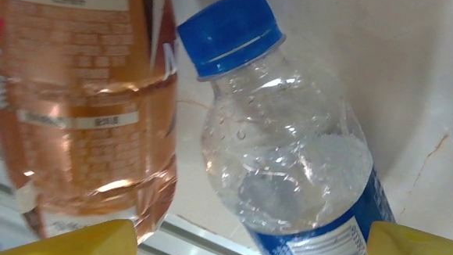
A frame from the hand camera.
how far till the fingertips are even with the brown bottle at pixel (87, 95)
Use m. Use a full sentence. Along where the gripper points, the separation between its tips and the brown bottle at pixel (87, 95) is 0.006 meters.
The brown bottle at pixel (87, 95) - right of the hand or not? no
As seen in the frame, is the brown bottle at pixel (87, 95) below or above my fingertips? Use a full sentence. In the frame, the brown bottle at pixel (87, 95) is above the fingertips.
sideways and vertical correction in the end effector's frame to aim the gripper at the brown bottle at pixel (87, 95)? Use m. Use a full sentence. The alignment correction needed for the brown bottle at pixel (87, 95) in gripper coordinates is 0.044 meters left and 0.043 meters up.
